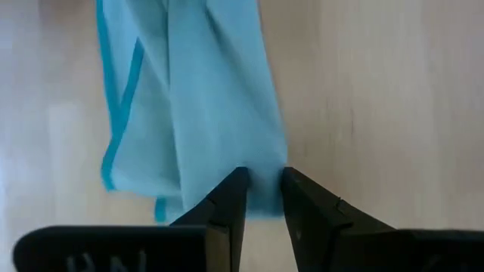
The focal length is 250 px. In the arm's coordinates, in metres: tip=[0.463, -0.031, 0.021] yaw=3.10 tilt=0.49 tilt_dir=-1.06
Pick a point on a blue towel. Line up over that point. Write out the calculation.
Blue towel: pixel (197, 128)
Where the gripper would land: (269, 179)
Offset right in the picture ≈ -0.037 m
Offset up in the picture ≈ 0.025 m
Picture right, in the arm's axes = (cos(yaw), sin(yaw)) = (cos(3.10), sin(3.10)) = (-0.999, 0.042)
Picture up, in the arm's axes = (-sin(yaw), cos(yaw)) = (-0.042, -0.999)
Move = offset right × picture right + offset up × picture up = -0.037 × (-0.999, 0.042) + 0.025 × (-0.042, -0.999) = (0.036, -0.027) m
New position = tip + move = (0.463, -0.031) + (0.036, -0.027) = (0.499, -0.058) m
Distance to move = √(0.036² + (-0.027)²) = 0.045 m
Lined up before moving (within 0.02 m)? 0.045 ≥ 0.02, so no
